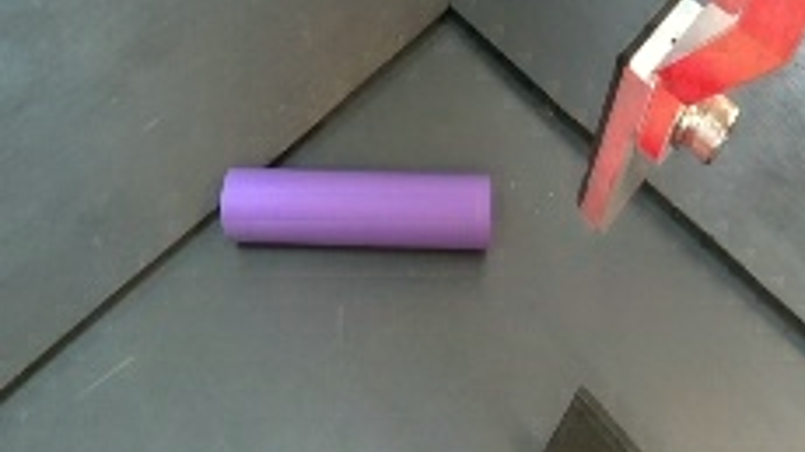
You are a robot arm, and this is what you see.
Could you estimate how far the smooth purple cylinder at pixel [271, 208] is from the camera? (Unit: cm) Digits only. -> 30.4
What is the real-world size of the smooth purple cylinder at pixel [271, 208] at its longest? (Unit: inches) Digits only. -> 5.8
